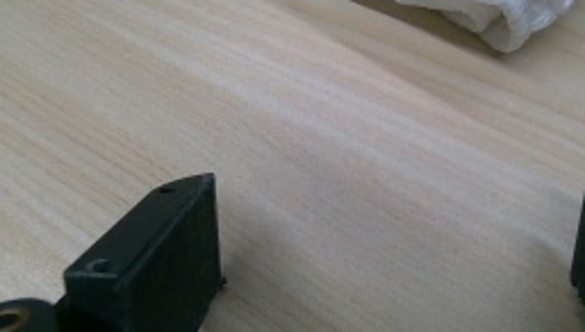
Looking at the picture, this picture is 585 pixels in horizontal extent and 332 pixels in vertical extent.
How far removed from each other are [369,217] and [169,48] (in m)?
0.072

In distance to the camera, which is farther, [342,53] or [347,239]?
[342,53]

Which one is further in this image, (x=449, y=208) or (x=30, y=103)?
(x=30, y=103)

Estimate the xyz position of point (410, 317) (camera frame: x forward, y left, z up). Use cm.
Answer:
(9.6, -2.4, -3.0)

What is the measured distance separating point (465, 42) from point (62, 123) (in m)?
0.106

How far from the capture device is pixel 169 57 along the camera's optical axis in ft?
0.446

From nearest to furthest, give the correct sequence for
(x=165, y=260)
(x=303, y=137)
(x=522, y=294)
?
1. (x=165, y=260)
2. (x=522, y=294)
3. (x=303, y=137)

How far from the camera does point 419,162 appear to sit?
0.113m

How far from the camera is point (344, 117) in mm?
122

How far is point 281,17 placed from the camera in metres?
0.140

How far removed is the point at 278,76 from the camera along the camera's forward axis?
0.130m

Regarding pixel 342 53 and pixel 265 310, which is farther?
pixel 342 53

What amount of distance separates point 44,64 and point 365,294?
104mm

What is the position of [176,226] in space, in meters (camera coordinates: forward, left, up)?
(0.068, 0.015, -0.008)

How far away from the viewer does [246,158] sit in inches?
4.66

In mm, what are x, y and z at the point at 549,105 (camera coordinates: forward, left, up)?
(118, -65, 15)

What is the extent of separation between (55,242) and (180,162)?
0.031 m

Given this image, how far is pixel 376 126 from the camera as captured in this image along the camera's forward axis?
0.120 meters

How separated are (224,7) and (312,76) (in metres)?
0.036

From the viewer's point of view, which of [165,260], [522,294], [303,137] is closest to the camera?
[165,260]

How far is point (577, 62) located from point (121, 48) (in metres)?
0.122

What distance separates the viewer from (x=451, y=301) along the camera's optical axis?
0.097 metres

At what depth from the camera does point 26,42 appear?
0.144 m
